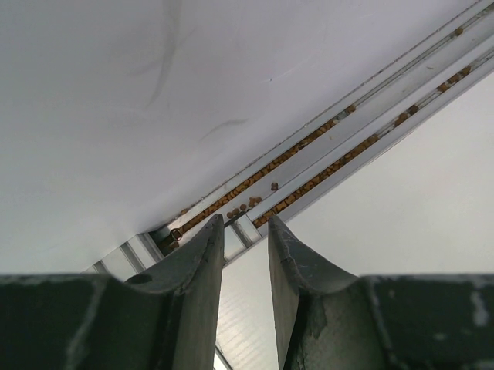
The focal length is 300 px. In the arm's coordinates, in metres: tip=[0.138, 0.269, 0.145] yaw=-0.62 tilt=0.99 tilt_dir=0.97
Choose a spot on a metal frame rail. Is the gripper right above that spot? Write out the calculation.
Metal frame rail: pixel (324, 154)
Spot straight below the gripper: (252, 221)
Error right in the image: about 0.078 m
Error up in the image: about 0.071 m
Image right, in the arm's axes = (cos(yaw), sin(yaw)) = (cos(-0.62), sin(-0.62)) = (0.814, -0.581)
Image up, in the arm's axes = (-sin(yaw), cos(yaw)) = (0.581, 0.814)
Move = error right * image right + error up * image up = 0.078 * (0.814, -0.581) + 0.071 * (0.581, 0.814) = (0.105, 0.012) m
Target = tip + move = (0.138, 0.269) + (0.105, 0.012) = (0.243, 0.281) m
Length of the move = sqrt(0.105^2 + 0.012^2) = 0.106 m
Lined up (within 0.02 m)? 0.106 >= 0.02, so no
